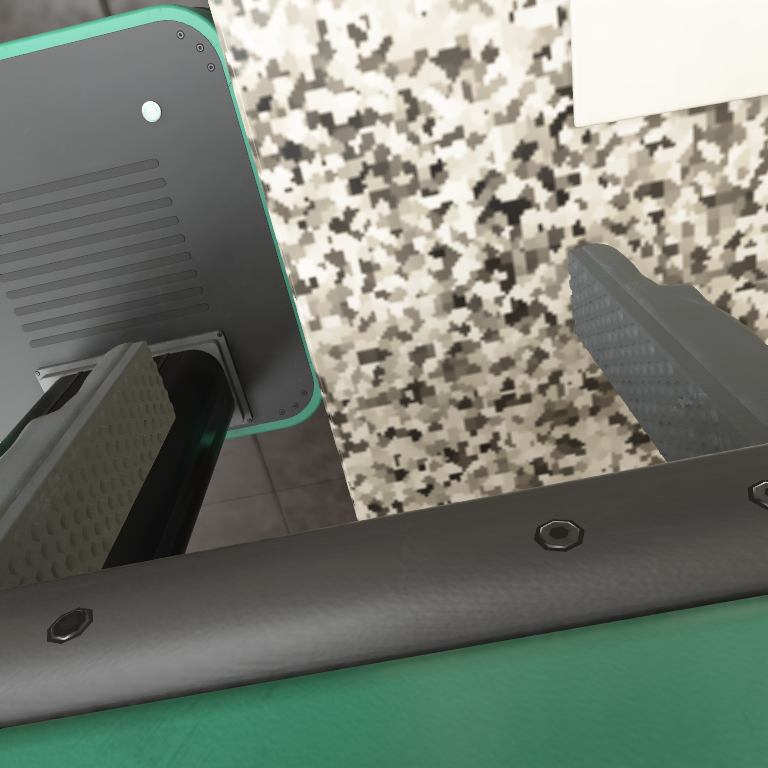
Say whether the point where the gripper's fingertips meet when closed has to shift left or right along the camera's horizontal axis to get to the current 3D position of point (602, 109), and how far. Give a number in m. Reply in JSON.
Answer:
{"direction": "right", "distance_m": 0.065}

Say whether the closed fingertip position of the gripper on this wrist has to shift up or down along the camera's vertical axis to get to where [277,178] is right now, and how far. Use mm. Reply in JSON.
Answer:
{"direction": "up", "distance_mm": 46}

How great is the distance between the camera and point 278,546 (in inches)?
2.99

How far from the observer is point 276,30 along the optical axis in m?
0.182

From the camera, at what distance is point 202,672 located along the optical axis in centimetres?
6.2

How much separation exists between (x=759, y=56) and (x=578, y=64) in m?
0.048

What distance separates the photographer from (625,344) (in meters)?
0.142

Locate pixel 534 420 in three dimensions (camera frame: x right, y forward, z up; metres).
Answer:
(0.051, 0.236, -0.012)

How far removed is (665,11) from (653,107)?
2.3 centimetres

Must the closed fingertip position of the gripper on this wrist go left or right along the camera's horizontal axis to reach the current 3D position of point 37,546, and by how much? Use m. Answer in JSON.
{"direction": "left", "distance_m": 0.054}

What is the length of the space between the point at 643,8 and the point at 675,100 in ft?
0.083

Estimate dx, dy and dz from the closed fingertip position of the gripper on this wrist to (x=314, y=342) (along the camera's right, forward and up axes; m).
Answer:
(-0.016, 0.036, 0.001)

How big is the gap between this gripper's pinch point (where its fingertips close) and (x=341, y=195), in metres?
0.045

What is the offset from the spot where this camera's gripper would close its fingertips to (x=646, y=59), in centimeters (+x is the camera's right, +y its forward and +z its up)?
(7.5, 0.0, 7.4)

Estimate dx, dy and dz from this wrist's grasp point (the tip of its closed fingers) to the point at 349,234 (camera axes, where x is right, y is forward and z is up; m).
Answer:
(-0.004, 0.021, 0.032)

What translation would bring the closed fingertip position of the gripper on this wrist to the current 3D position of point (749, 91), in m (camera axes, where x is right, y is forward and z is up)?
(0.105, 0.004, 0.067)

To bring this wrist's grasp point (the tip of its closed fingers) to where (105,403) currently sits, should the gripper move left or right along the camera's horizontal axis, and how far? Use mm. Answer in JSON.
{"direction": "left", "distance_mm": 56}

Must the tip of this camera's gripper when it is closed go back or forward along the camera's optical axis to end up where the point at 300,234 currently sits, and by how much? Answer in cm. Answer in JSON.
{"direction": "forward", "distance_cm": 2.1}

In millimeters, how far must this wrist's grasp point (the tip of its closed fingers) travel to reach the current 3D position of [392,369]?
43

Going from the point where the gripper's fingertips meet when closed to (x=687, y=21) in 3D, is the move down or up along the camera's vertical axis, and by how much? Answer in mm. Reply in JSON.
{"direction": "up", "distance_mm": 82}
